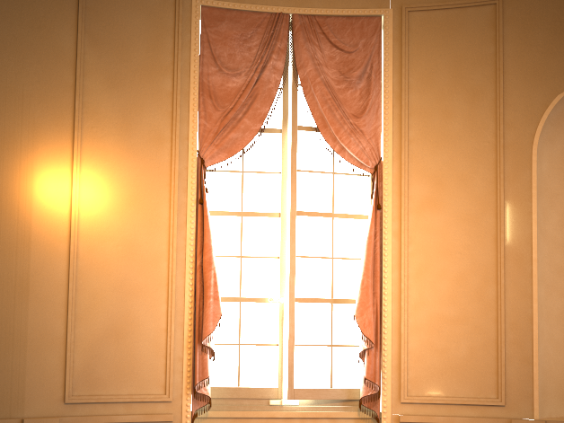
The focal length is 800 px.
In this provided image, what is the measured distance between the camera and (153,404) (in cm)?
522

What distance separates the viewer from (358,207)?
19.2 feet

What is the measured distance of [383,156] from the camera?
223 inches

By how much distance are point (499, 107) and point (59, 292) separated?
10.5 feet

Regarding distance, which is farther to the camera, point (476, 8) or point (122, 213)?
point (476, 8)

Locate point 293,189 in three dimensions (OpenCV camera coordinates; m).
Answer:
(0.08, -0.15, 5.73)

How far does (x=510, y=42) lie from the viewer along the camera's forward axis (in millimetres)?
5581

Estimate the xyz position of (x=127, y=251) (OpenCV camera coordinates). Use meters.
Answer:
(-1.03, 0.27, 5.32)

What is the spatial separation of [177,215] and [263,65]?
124 cm

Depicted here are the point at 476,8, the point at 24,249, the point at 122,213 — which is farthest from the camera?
the point at 476,8

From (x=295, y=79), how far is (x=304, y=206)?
906 mm

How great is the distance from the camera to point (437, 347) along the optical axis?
5379 mm

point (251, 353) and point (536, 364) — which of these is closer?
point (536, 364)

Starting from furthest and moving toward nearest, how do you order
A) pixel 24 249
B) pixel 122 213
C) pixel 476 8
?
pixel 476 8 → pixel 122 213 → pixel 24 249

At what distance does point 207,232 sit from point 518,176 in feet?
7.01

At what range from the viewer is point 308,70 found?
5787mm

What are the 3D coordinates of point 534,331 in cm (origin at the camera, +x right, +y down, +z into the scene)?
(168, 80, 519)

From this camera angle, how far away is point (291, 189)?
18.8 feet

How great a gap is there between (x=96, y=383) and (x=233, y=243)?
1.38 metres

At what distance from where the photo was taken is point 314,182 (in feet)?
19.0

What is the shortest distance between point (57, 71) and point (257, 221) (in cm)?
167

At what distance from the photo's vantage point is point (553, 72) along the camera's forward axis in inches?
213

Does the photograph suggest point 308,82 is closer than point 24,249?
No
